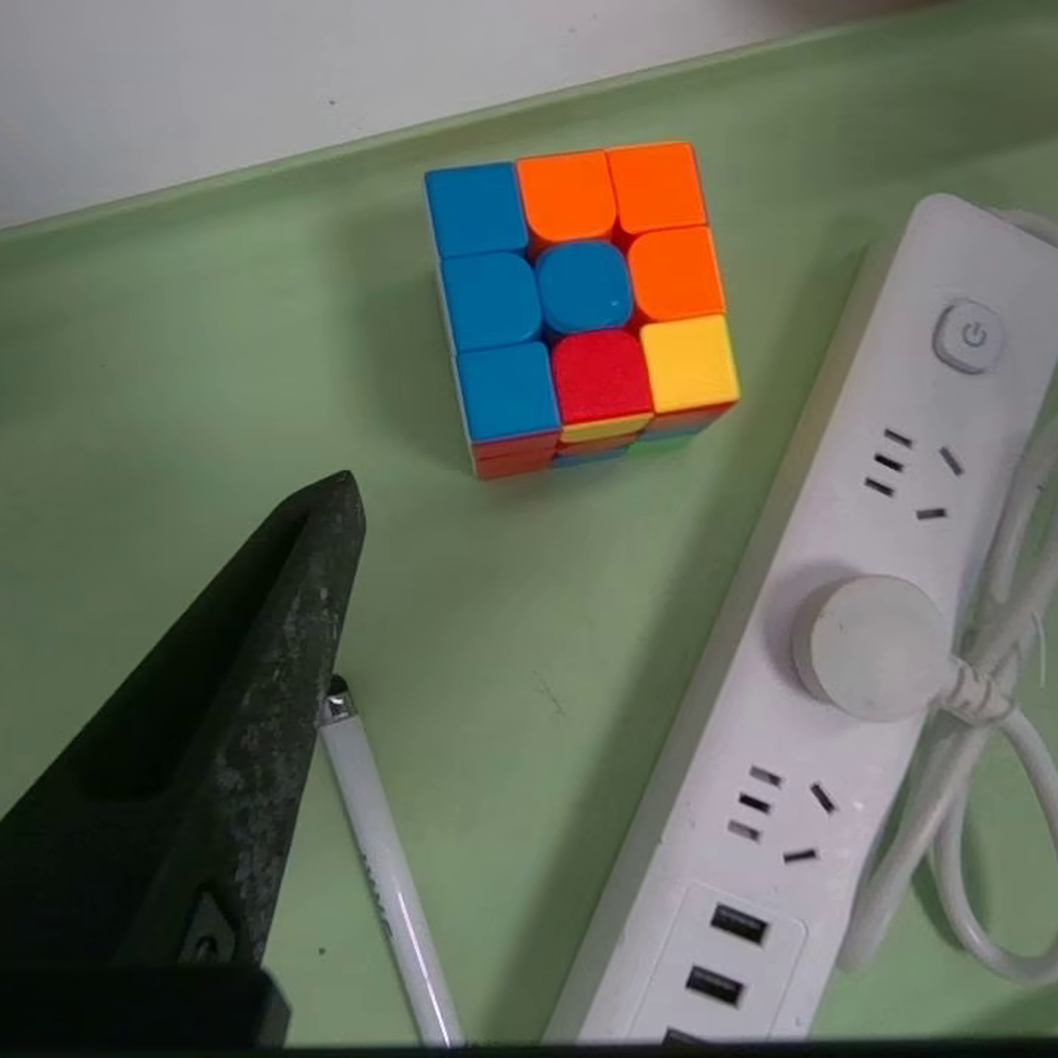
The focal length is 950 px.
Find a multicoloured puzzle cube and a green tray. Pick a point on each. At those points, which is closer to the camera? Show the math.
Multicoloured puzzle cube: pixel (572, 240), depth ≈ 19.2 cm
Green tray: pixel (24, 409), depth ≈ 22.5 cm
Comparison: 19.2 < 22.5
Closer: multicoloured puzzle cube
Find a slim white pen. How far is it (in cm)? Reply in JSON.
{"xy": [344, 736], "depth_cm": 22.5}
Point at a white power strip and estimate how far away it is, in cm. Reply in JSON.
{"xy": [723, 913], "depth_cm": 21.0}
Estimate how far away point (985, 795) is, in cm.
25.5
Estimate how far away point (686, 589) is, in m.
0.247
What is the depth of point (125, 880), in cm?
6.5
